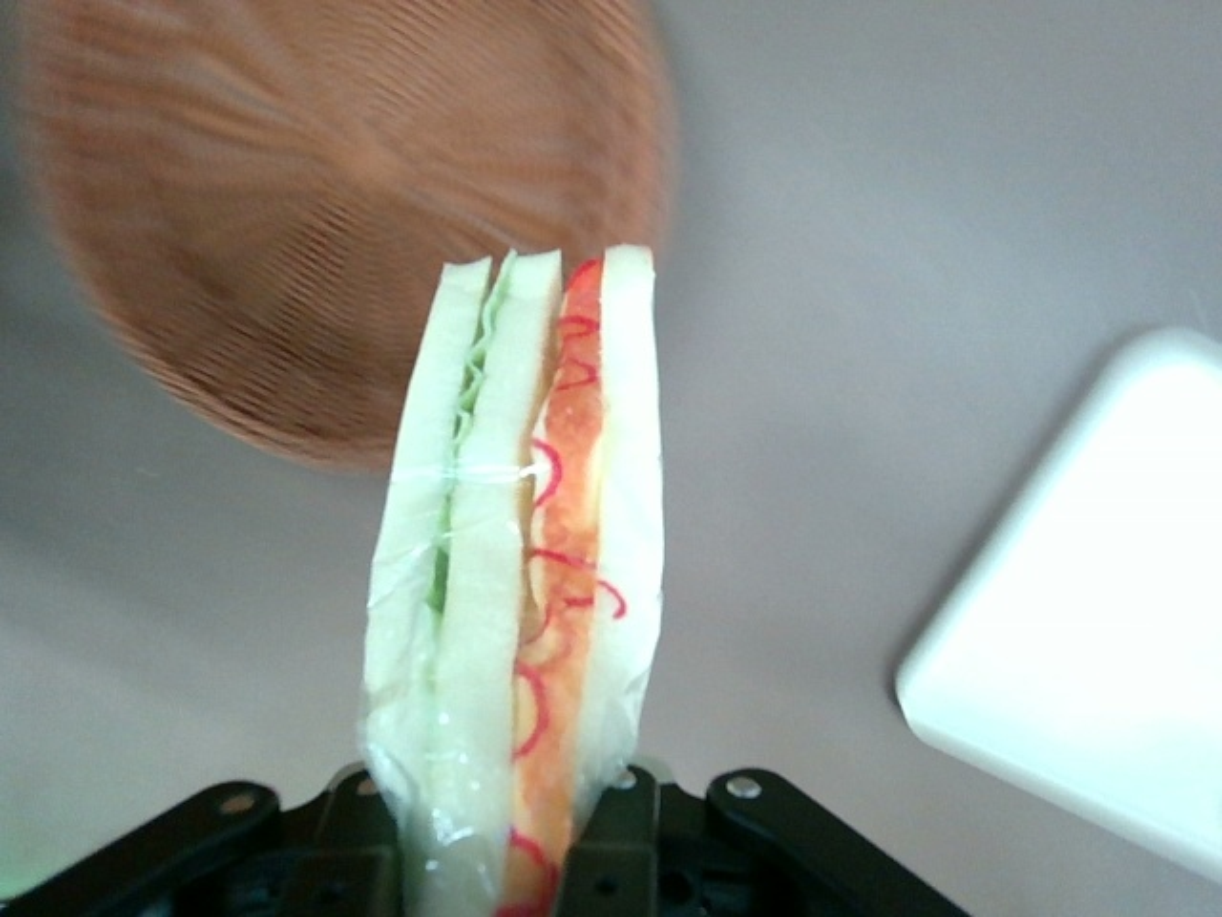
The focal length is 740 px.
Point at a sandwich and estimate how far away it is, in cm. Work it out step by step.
Location: (516, 577)
Endpoints: (371, 576), (659, 585)
Size in the image = √((659 − 371)² + (585 − 576)²) = 288 px
True size ≈ 4.5 cm
Distance = focal length × true size / size in the image = 740 × 4.5 / 288 = 11.6 cm
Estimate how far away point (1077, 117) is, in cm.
36.1
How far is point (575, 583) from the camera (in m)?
0.113
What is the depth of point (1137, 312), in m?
0.387
